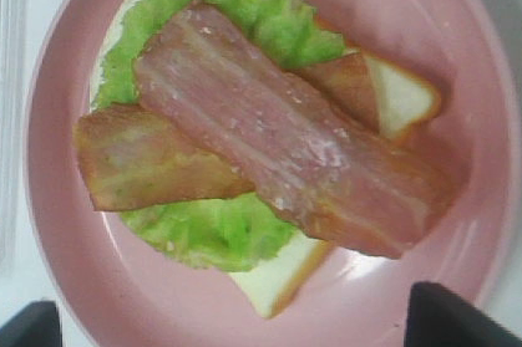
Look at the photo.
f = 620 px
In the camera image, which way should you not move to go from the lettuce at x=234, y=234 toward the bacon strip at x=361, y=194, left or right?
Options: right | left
left

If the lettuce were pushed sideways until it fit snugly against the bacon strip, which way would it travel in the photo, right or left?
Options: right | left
right

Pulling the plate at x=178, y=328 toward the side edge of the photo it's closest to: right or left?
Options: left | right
left

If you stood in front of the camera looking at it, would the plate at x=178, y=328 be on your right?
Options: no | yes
yes

